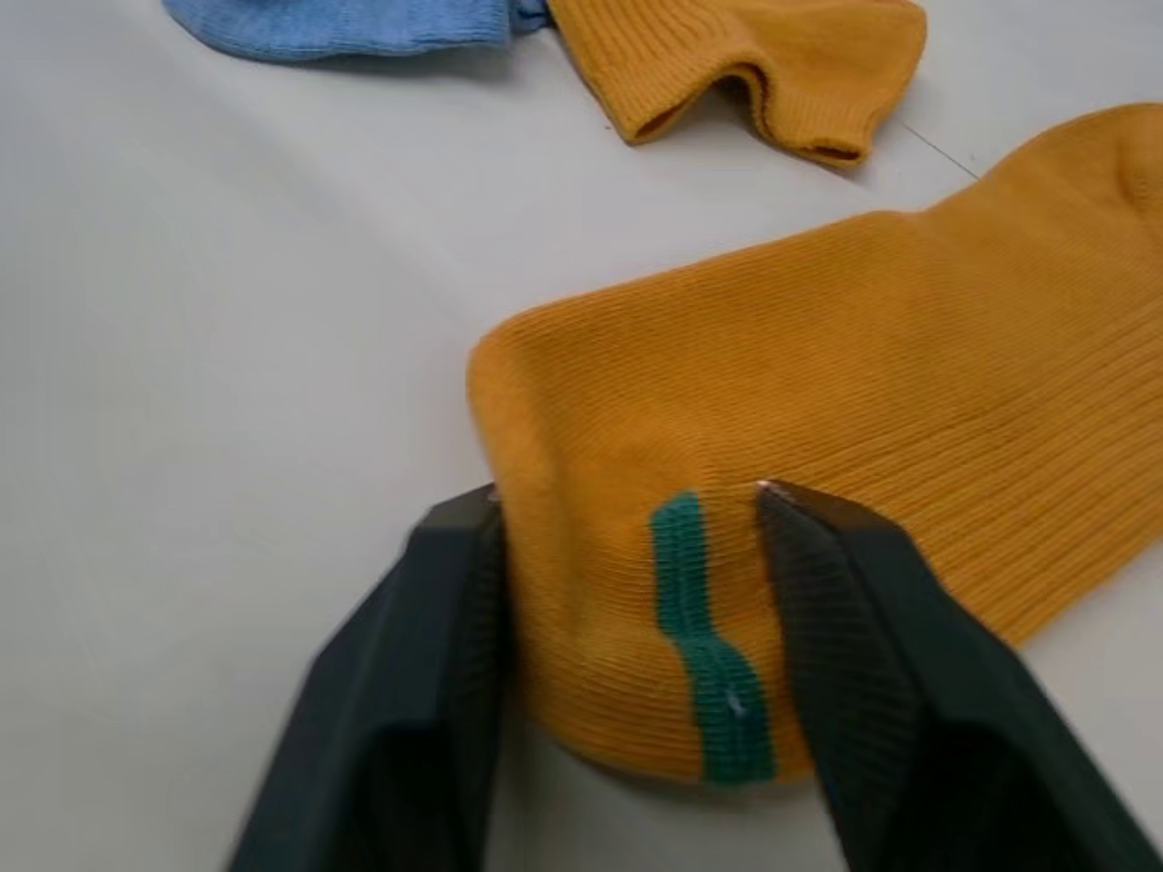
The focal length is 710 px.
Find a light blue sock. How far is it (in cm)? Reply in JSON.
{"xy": [248, 28], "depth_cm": 14.2}
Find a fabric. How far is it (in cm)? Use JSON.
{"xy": [947, 367], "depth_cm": 12.4}
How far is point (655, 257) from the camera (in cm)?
13.4
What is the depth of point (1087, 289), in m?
0.14
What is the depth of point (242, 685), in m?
0.08
